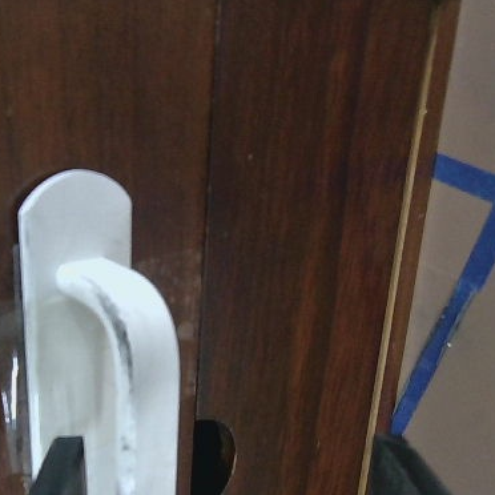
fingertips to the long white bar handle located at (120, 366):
44 mm.
